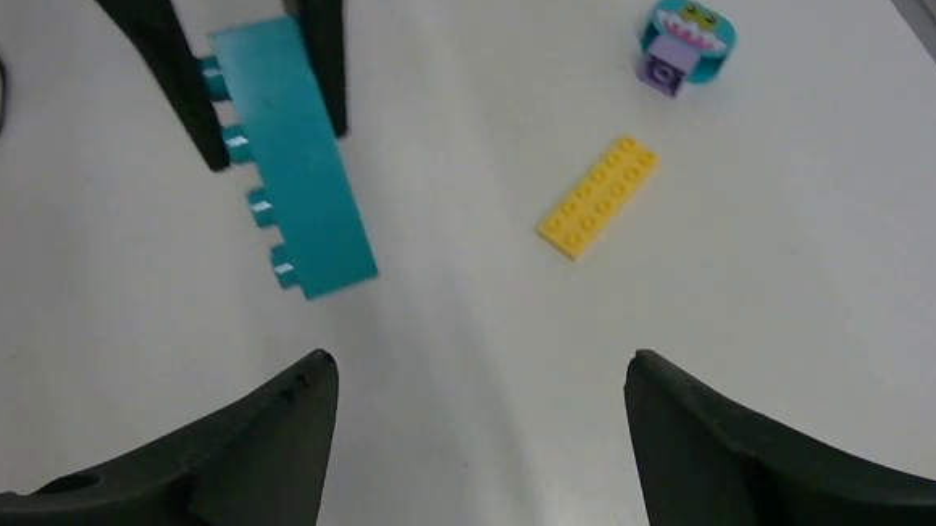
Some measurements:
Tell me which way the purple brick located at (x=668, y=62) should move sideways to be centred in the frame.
left

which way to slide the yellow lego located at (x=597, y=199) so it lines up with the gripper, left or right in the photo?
left

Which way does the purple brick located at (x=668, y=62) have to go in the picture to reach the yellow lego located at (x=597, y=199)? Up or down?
down

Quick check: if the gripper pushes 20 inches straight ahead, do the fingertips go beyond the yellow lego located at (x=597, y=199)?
yes

